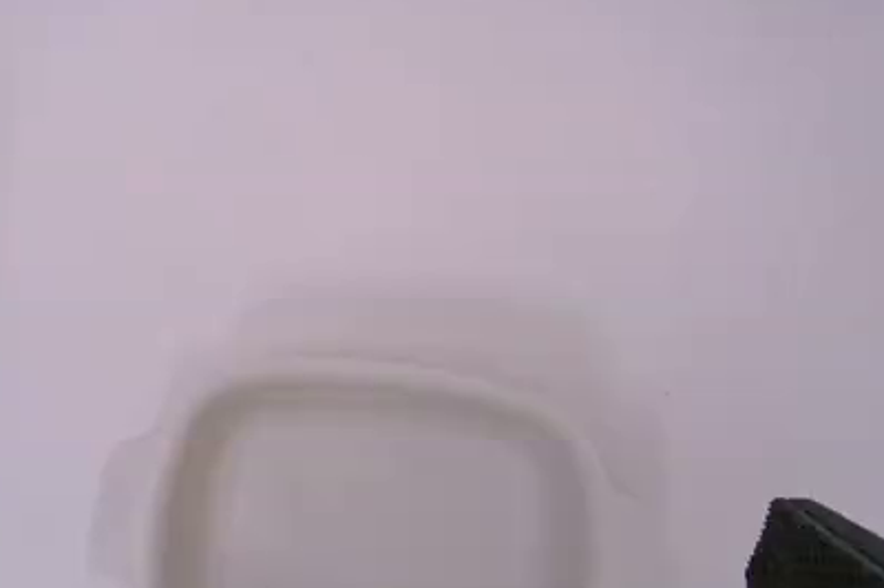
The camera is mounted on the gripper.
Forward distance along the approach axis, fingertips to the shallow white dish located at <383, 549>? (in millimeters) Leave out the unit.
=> 224
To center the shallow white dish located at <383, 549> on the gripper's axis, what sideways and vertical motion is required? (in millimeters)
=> right 18 / down 228
